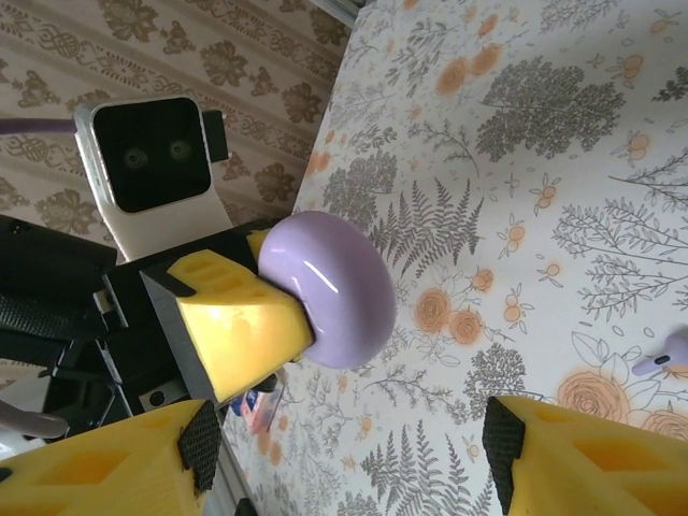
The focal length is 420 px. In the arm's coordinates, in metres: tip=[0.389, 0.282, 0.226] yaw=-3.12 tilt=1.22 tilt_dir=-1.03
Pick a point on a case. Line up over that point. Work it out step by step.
Case: at (328, 286)
Spot straight below the gripper: right of the image
Offset right in the image ≈ -0.002 m
Offset up in the image ≈ 0.032 m
Image right, in the arm's axes = (cos(yaw), sin(yaw)) = (cos(-3.12), sin(-3.12)) = (-1.000, -0.022)
Image up, in the arm's axes = (-sin(yaw), cos(yaw)) = (0.022, -1.000)
Move = offset right * image right + offset up * image up = -0.002 * (-1.000, -0.022) + 0.032 * (0.022, -1.000) = (0.003, -0.032) m
Goal = tip + move = (0.389, 0.282) + (0.003, -0.032) = (0.392, 0.250) m
Length of the move = sqrt(0.003^2 + (-0.032)^2) = 0.032 m
Lined up before moving (within 0.02 m)? 0.032 >= 0.02, so no
